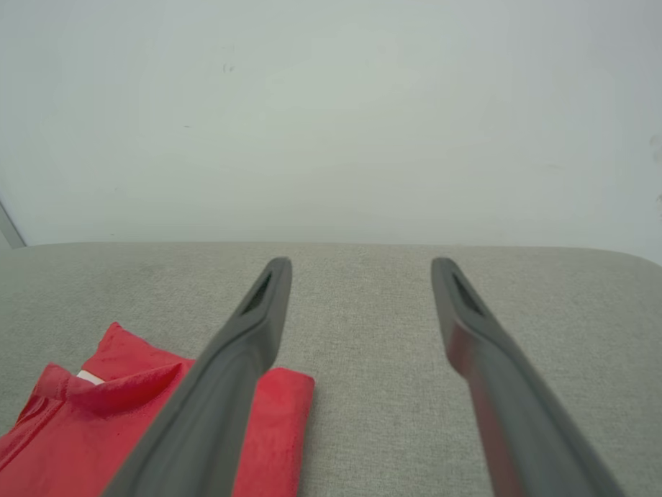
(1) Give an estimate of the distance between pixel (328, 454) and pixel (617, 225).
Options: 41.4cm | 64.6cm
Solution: 64.6cm
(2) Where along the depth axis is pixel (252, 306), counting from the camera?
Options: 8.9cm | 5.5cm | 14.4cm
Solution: 8.9cm
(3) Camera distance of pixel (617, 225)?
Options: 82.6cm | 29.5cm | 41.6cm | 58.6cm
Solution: 58.6cm
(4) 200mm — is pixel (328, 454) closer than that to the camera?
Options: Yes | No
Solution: No
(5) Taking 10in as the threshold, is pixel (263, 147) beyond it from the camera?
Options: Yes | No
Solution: Yes
